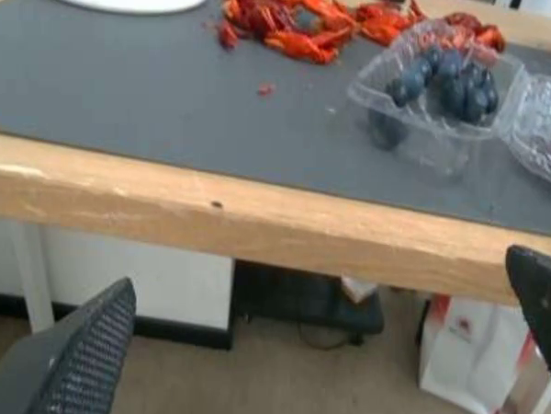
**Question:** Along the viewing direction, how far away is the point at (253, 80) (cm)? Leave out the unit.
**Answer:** 37.2

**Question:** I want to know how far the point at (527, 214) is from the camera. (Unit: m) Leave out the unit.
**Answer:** 0.285

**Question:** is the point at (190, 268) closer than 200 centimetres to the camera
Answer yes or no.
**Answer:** Yes

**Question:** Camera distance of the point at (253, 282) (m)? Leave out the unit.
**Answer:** 1.281

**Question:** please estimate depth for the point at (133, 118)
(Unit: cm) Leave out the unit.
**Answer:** 29.3

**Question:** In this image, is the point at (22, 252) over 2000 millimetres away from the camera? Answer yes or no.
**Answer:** No

